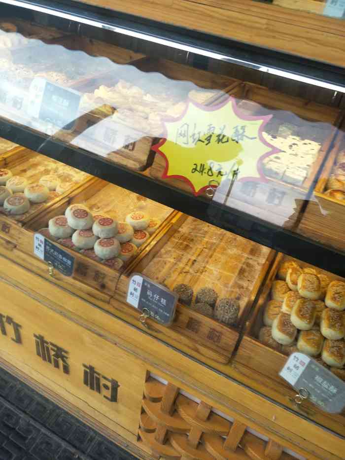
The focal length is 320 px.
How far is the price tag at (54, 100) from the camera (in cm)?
58.0
